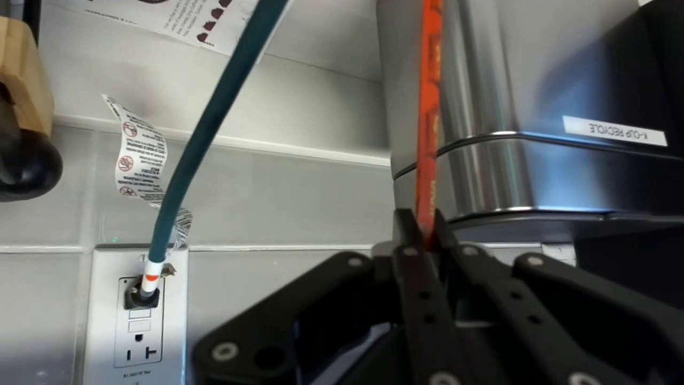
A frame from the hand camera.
From the viewpoint of this photo, point column 126, row 209 is three hundred twenty-two millimetres away.
Between point column 169, row 22 and the long thin orange strip near column 429, row 112, the nearer to the camera turns out to be the long thin orange strip near column 429, row 112.
From the camera's viewpoint, the closer of point column 600, row 242 and point column 458, row 164 is point column 458, row 164.
Checking point column 220, row 23 against point column 508, row 298, the one with less depth is point column 508, row 298.
Point column 500, row 199 sits two hundred thirty millimetres from the camera.
